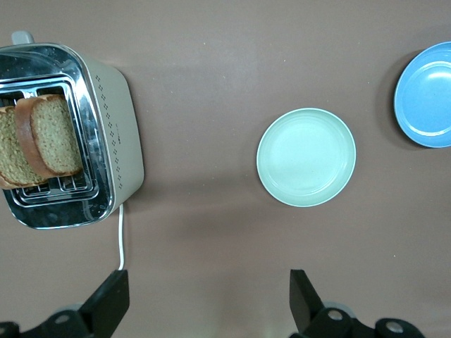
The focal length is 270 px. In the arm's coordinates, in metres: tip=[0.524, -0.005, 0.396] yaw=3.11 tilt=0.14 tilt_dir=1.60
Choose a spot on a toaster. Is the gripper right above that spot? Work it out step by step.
Toaster: at (35, 70)
Spot straight below the gripper: (221, 157)
Error right in the picture ≈ -0.229 m
Error up in the picture ≈ 0.150 m
Picture right, in the arm's axes = (cos(yaw), sin(yaw)) = (cos(3.11), sin(3.11)) = (-1.000, 0.032)
Picture up, in the arm's axes = (-sin(yaw), cos(yaw)) = (-0.032, -1.000)
Move = error right × picture right + error up × picture up = -0.229 × (-1.000, 0.032) + 0.150 × (-0.032, -1.000) = (0.224, -0.157) m
Goal = tip + move = (0.524, -0.005) + (0.224, -0.157) = (0.748, -0.162) m
Length of the move = √(0.224² + (-0.157)²) = 0.274 m
Lined up (within 0.02 m)? 0.274 ≥ 0.02, so no
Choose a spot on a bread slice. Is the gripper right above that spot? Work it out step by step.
Bread slice: at (46, 135)
Spot straight below the gripper: (221, 157)
Error right in the picture ≈ -0.211 m
Error up in the picture ≈ 0.069 m
Picture right, in the arm's axes = (cos(yaw), sin(yaw)) = (cos(3.11), sin(3.11)) = (-1.000, 0.032)
Picture up, in the arm's axes = (-sin(yaw), cos(yaw)) = (-0.032, -1.000)
Move = error right × picture right + error up × picture up = -0.211 × (-1.000, 0.032) + 0.069 × (-0.032, -1.000) = (0.209, -0.076) m
Goal = tip + move = (0.524, -0.005) + (0.209, -0.076) = (0.733, -0.081) m
Length of the move = √(0.209² + (-0.076)²) = 0.222 m
Lined up (within 0.02 m)? 0.222 ≥ 0.02, so no
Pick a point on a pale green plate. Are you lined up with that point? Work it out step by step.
Pale green plate: at (306, 154)
Spot straight below the gripper: (221, 157)
Error right in the picture ≈ 0.173 m
Error up in the picture ≈ 0.003 m
Picture right, in the arm's axes = (cos(yaw), sin(yaw)) = (cos(3.11), sin(3.11)) = (-1.000, 0.032)
Picture up, in the arm's axes = (-sin(yaw), cos(yaw)) = (-0.032, -1.000)
Move = error right × picture right + error up × picture up = 0.173 × (-1.000, 0.032) + 0.003 × (-0.032, -1.000) = (-0.173, 0.003) m
Goal = tip + move = (0.524, -0.005) + (-0.173, 0.003) = (0.351, -0.002) m
Length of the move = √((-0.173)² + 0.003²) = 0.173 m
Lined up (within 0.02 m)? 0.173 ≥ 0.02, so no
